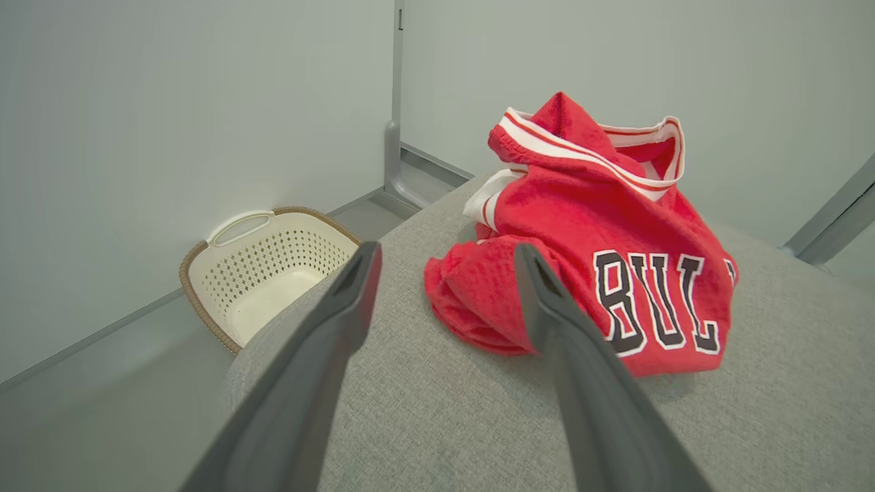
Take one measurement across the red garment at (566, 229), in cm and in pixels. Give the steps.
Physical size ≈ 17.5 cm
Edge pixels: (464, 213), (729, 255)
Size in pixels = √((729 - 464)² + (255 - 213)²) = 268 px
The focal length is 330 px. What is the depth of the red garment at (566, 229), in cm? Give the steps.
Distance from the camera = focal length · physical size / size in pixels = 330 · 17.5 / 268 = 21.5 cm
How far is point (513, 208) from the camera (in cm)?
21.3
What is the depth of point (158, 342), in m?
0.52
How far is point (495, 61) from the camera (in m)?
0.76
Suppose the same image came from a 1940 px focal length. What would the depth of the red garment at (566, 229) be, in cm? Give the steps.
Distance from the camera = focal length · physical size / size in pixels = 1940 · 17.5 / 268 = 126.7 cm
